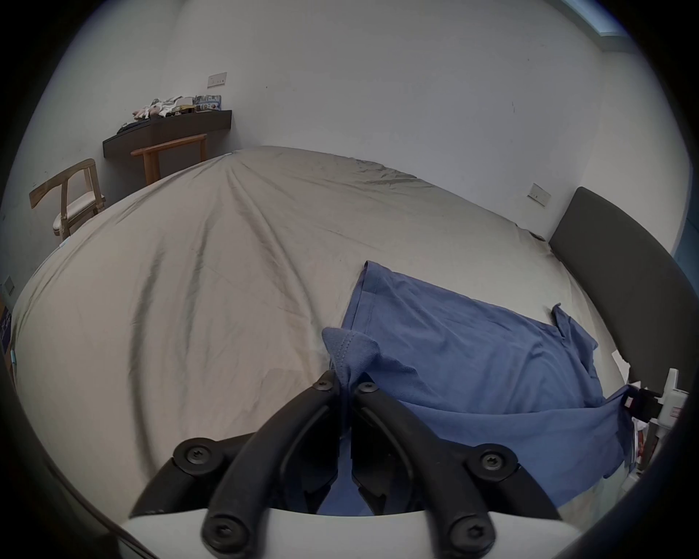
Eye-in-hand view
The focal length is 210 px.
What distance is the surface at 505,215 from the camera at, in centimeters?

The surface at 505,215 sits 100.3 cm from the camera.

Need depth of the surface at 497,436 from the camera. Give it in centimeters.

Seen from the camera, the surface at 497,436 lies at a depth of 14.7 cm.

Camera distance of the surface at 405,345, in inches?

From the lens, the surface at 405,345 is about 8.9 in away.

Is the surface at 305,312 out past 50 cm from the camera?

no

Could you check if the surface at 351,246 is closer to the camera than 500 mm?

yes

